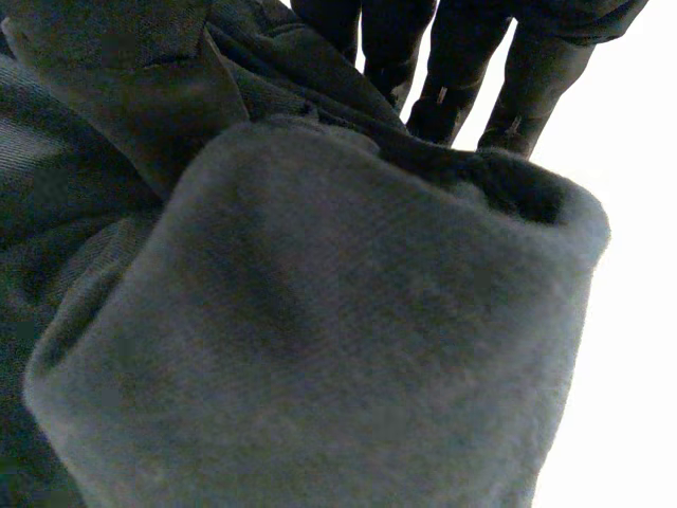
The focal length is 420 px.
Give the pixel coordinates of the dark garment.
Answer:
(316,319)

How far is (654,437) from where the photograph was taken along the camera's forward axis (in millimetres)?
525

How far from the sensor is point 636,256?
56.5cm

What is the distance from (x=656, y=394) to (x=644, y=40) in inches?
20.25

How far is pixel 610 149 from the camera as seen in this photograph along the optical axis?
0.59 m

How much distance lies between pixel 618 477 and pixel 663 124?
19.41 inches

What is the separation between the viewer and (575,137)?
1.923ft

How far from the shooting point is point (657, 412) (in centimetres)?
53.1

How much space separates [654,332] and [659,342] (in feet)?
0.04

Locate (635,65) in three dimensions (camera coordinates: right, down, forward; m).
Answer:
(0.448, -0.277, 0.616)

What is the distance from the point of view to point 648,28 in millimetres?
623

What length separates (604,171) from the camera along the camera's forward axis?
581mm

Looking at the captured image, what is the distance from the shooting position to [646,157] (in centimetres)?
59.2

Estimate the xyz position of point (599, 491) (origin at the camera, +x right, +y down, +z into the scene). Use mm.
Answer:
(325, 296, 507)

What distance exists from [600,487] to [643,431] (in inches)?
3.62
